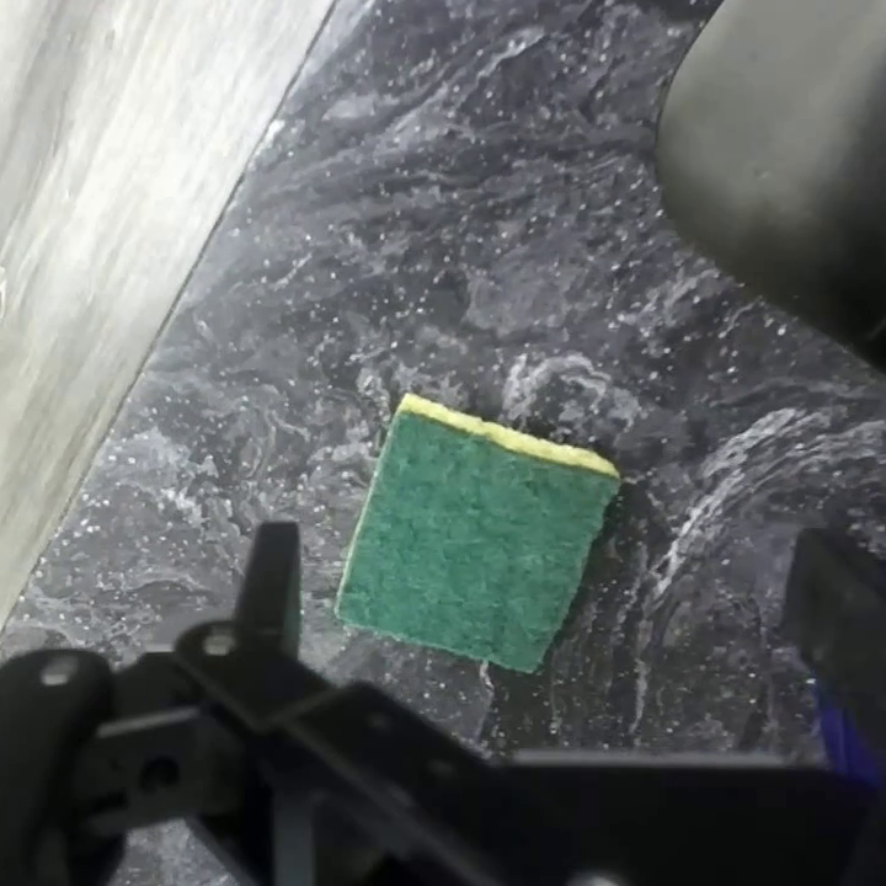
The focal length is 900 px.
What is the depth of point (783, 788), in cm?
9.2
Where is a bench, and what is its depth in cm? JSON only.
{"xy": [446, 246], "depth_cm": 26.4}
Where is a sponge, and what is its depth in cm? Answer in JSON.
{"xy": [475, 542], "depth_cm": 28.4}
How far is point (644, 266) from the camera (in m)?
0.260
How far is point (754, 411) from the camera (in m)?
0.274
